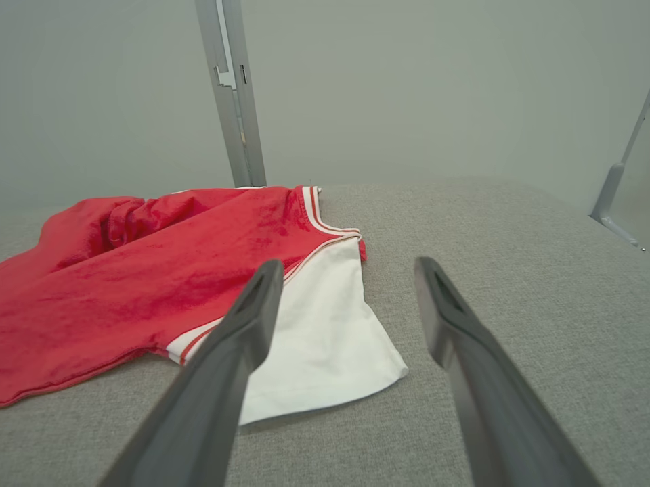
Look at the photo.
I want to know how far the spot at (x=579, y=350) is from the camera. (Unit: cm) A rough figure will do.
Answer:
It's roughly 23 centimeters from the lens.
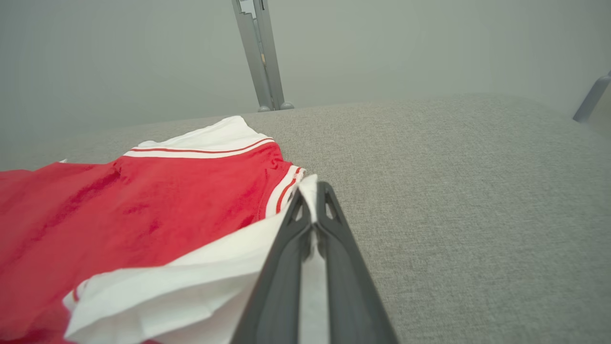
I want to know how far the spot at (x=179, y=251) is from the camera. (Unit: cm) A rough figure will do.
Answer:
It's roughly 17 centimeters from the lens.
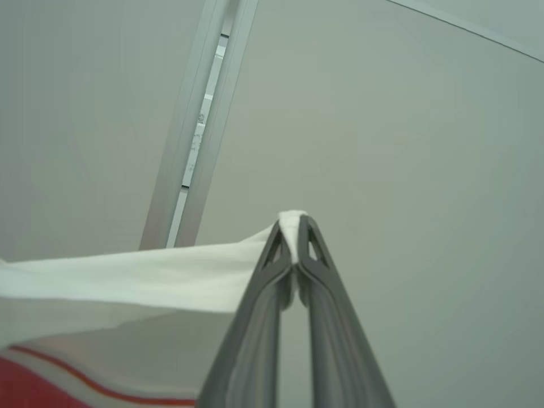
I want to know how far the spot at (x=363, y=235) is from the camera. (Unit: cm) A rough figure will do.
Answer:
It's roughly 50 centimeters from the lens.
